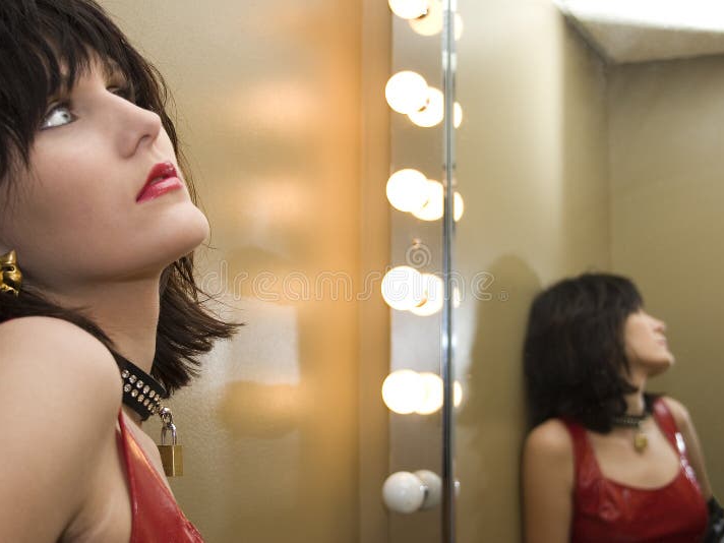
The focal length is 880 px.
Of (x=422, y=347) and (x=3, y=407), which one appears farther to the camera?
(x=422, y=347)

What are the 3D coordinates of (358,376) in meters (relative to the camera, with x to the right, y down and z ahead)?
(-0.01, 0.18, 1.53)

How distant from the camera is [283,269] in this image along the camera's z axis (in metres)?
1.32

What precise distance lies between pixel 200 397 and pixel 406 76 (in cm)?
68

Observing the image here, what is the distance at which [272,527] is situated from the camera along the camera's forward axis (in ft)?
4.16

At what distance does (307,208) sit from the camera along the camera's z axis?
139 centimetres

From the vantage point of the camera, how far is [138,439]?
74cm

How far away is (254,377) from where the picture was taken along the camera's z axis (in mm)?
1244

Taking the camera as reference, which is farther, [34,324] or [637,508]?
[637,508]

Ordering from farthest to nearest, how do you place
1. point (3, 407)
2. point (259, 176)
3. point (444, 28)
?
point (444, 28) > point (259, 176) > point (3, 407)

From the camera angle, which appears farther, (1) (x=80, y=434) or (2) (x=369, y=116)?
(2) (x=369, y=116)

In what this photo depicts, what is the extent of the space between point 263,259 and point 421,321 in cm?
34

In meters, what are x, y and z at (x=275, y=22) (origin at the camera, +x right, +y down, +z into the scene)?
(-0.13, -0.37, 1.32)

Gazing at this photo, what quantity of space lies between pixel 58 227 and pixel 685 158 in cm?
104

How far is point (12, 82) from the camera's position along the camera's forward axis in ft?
2.14

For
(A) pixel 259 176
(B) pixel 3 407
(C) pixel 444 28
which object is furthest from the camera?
(C) pixel 444 28

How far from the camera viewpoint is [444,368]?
58.3 inches

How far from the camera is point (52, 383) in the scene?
533 mm

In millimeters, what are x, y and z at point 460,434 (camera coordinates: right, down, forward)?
(164, 273, 1478)

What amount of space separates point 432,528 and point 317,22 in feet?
2.80

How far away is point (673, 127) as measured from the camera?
1396 millimetres

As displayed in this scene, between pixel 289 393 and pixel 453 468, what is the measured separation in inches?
12.9
